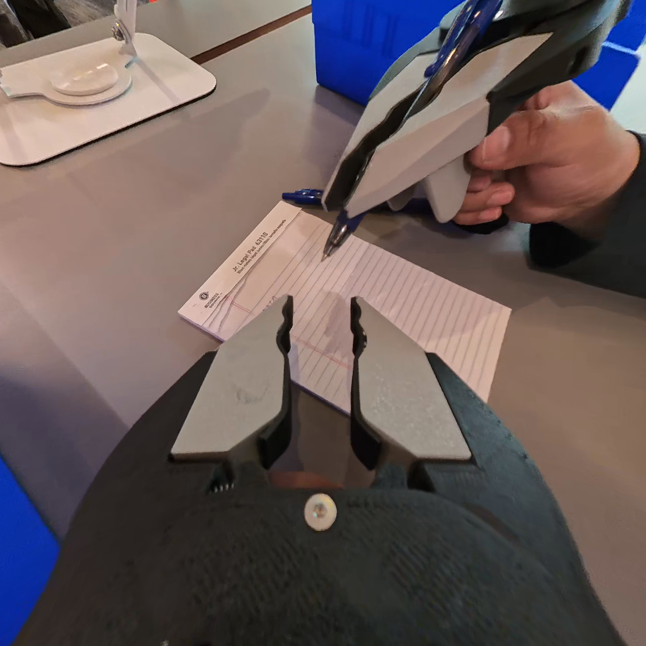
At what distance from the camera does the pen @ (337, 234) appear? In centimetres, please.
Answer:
About 12.9 centimetres.
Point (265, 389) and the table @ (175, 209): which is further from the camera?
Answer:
The table @ (175, 209).
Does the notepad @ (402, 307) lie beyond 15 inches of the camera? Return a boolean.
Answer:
False
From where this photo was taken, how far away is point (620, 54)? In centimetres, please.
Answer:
About 18.0 centimetres.
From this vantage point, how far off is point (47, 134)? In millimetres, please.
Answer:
About 251 millimetres.
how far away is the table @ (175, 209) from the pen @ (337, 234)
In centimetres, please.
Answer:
About 17.2 centimetres.
